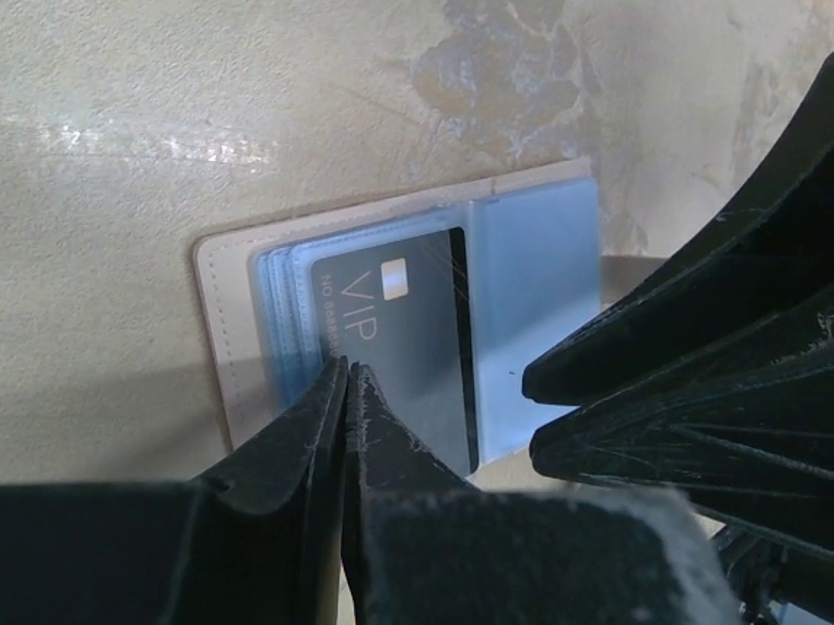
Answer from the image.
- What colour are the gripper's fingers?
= Black
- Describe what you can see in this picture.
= An open card holder lies on a worn, pale surface, with a dark card tucked into one of its clear blue-tinted sleeves. Black gripper fingers reach in from the right and the bottom of the picture, partly covering the holder.
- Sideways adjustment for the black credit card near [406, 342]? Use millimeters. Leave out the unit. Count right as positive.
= 17
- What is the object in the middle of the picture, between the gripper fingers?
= It is an open card holder with a VIP card inside.
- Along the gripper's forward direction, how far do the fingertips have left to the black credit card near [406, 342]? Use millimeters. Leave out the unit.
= 18
